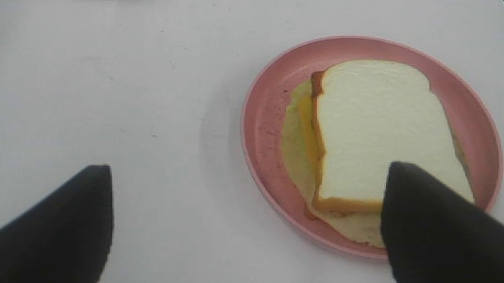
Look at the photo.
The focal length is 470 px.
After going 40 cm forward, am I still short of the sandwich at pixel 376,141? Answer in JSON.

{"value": false}

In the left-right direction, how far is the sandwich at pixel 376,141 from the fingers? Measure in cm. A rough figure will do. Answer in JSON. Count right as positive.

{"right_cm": 10}

